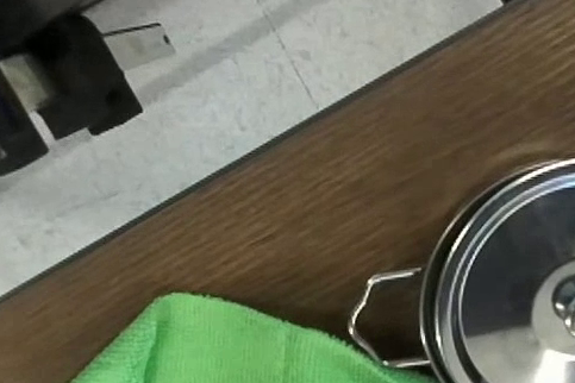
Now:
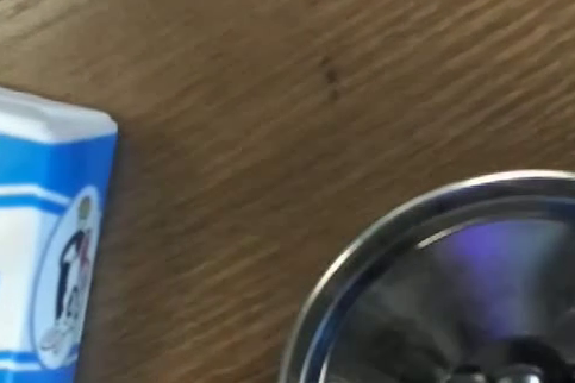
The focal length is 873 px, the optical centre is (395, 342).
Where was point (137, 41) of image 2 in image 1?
out of view
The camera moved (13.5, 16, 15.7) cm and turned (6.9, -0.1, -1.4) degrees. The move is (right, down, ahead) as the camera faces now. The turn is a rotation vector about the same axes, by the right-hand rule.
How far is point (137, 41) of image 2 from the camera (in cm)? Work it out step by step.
Same point in image 1: out of view, so can't triangulate
Depth ≈ 18.8 cm
